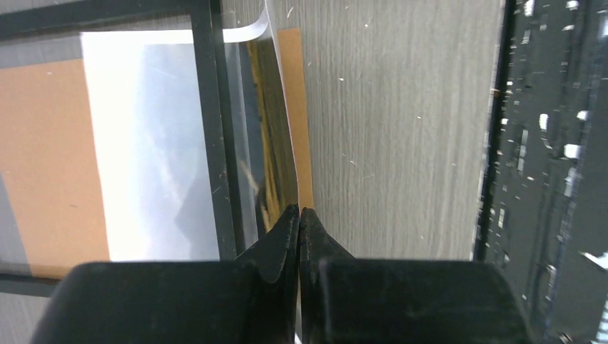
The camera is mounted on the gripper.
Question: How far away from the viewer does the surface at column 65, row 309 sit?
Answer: 0.031 m

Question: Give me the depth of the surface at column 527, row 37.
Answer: 0.249 m

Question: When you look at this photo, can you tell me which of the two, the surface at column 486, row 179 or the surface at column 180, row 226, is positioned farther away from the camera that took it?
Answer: The surface at column 180, row 226

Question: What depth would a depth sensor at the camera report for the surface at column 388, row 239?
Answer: 0.311 m

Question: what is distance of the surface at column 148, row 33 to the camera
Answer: 0.309 m

